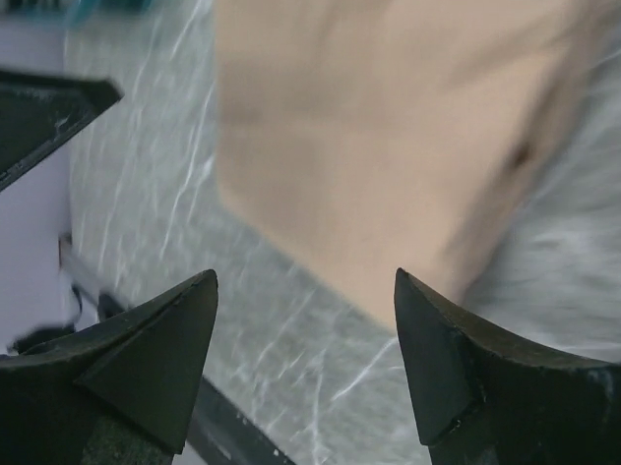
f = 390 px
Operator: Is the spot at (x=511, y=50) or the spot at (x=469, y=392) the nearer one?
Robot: The spot at (x=469, y=392).
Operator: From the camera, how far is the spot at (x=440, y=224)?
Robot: 0.239 m.
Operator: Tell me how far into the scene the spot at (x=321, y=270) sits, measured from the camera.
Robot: 0.311 m.
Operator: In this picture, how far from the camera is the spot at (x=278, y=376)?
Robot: 0.392 m.
